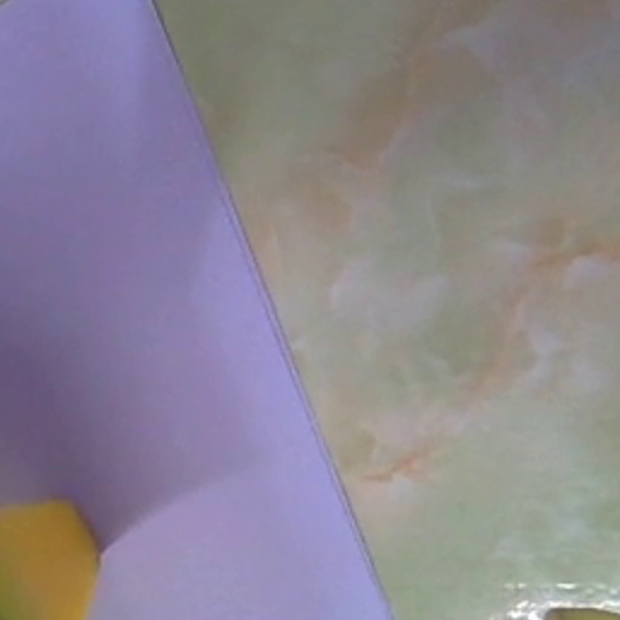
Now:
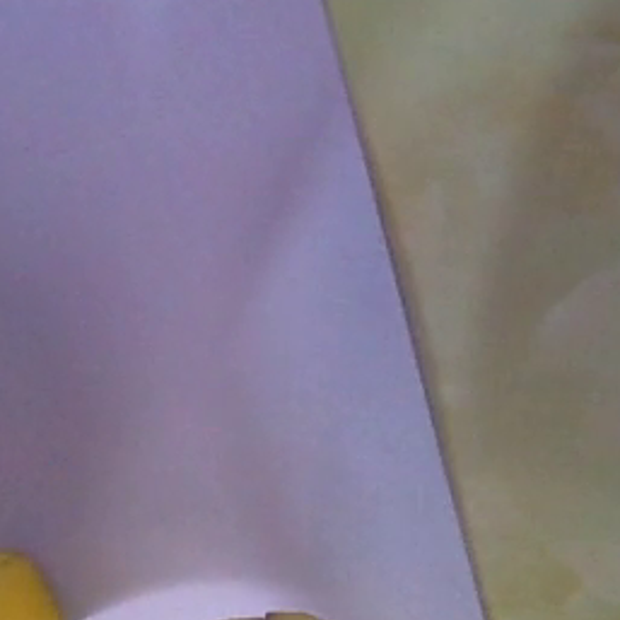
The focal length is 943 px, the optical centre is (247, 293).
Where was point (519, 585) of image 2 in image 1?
[349, 450]
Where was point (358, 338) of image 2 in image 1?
[251, 323]
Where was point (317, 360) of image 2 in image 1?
[233, 340]
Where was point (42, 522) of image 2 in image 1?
[93, 488]
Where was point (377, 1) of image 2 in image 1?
[234, 144]
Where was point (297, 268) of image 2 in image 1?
[217, 289]
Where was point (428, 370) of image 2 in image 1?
[286, 333]
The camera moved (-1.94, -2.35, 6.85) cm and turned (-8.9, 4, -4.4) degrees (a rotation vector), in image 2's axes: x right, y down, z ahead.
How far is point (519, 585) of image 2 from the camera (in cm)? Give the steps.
Same point in image 1: (349, 450)
Lens distortion: small
Corrected for the turn = (349, 450) rotated by (8.9, -4, 4.4) degrees = (275, 306)
Shift in y = 306 - 585 = -279 px
Pixels from centre = 306 - 293 = 13 px
Depth = (focal length * move down - pixels from centre * move ahead) / shift = (943 * (-2.35) - 13 * 6.85) / (-279) = (-2216.05 - 89.05) / (-279) = -2305.1 / (-279) = 8.3 cm
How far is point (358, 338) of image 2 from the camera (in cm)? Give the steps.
Same point in image 1: (251, 323)
Lens distortion: small
Corrected for the turn = (251, 323) rotated by (8.9, -4, 4.4) degrees = (188, 174)
Shift in x = 188 - 358 = -170 px
Pixels from centre = 188 - 247 = -59 px
Depth = (focal length * move right - pixels from centre * move ahead) / shift = (943 * (-1.94) - (-59) * 6.85) / (-170) = (-1829.42 - (-404.15)) / (-170) = -1425.27 / (-170) = 8.4 cm
